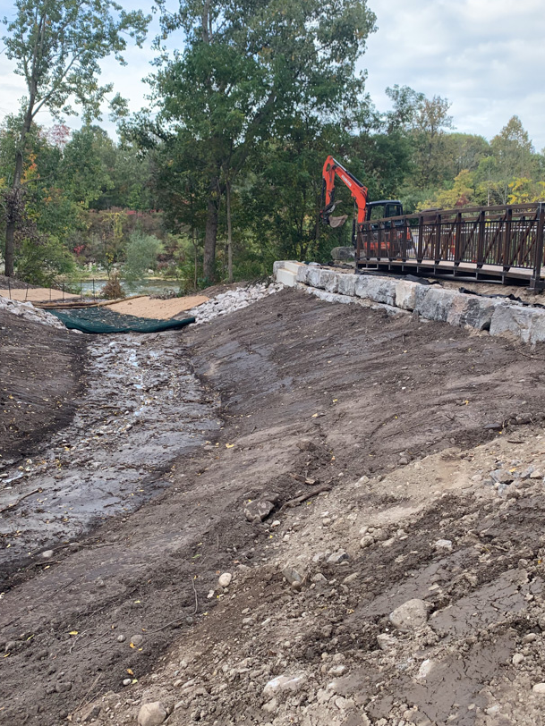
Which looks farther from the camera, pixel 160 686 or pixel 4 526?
pixel 4 526

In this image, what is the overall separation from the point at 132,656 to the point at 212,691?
27.8 inches

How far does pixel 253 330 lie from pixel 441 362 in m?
7.63

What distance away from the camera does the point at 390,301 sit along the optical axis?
11.9 m

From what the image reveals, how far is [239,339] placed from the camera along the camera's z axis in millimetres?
14652

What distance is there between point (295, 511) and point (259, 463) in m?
1.29

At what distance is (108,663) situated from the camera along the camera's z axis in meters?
3.51

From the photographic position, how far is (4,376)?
32.3 ft

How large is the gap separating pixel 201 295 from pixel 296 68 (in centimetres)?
1224

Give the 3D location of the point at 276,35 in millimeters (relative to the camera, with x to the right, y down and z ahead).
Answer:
(164, -14810, 27304)

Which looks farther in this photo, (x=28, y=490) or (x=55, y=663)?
(x=28, y=490)

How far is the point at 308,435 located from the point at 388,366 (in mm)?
2383

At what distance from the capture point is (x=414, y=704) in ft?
8.22

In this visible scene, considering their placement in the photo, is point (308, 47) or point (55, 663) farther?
point (308, 47)

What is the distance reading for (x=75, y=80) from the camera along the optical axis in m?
30.2

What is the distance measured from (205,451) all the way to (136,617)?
3.79m

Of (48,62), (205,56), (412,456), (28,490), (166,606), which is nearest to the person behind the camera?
(166,606)

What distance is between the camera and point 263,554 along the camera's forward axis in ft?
14.6

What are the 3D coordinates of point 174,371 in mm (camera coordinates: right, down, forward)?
(-2058, 173, 13128)

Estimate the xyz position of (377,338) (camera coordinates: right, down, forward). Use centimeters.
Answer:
(177, -42, 1033)

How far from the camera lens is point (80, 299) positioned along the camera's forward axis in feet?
91.0

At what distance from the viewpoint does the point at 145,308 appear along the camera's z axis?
22.1 meters

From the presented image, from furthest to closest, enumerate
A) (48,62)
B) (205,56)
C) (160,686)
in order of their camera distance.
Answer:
(48,62) → (205,56) → (160,686)
